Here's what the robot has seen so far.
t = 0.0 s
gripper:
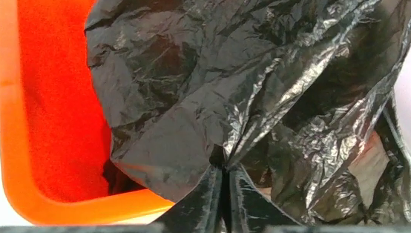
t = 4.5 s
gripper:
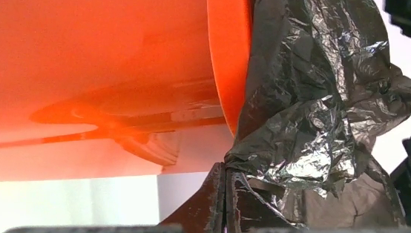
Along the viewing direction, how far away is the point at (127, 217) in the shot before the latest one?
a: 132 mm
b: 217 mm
b
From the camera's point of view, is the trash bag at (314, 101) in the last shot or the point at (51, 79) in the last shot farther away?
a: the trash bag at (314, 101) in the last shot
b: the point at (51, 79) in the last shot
b
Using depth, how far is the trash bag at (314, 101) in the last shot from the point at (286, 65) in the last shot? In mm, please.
20 mm
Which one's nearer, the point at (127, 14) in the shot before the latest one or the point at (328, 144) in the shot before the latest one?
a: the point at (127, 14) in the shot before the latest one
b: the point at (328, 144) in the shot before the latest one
b
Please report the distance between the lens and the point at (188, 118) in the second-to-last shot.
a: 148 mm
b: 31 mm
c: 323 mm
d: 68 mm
a
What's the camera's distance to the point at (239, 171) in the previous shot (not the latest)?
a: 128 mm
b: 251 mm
a
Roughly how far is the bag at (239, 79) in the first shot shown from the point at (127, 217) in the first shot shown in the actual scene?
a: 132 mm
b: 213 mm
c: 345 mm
a
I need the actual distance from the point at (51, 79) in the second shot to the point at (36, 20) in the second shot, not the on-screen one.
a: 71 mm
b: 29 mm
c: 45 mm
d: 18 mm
c
